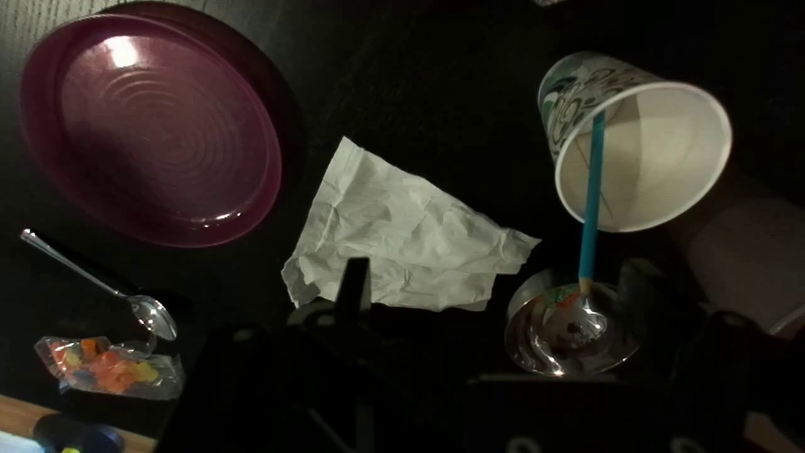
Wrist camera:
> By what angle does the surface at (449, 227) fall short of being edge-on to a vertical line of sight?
67°
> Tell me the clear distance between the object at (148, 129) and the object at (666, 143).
186mm
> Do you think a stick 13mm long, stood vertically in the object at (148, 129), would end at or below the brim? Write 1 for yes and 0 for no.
1
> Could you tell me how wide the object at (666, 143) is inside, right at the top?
77mm
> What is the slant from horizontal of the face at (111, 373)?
5°
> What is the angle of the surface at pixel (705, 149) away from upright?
8°
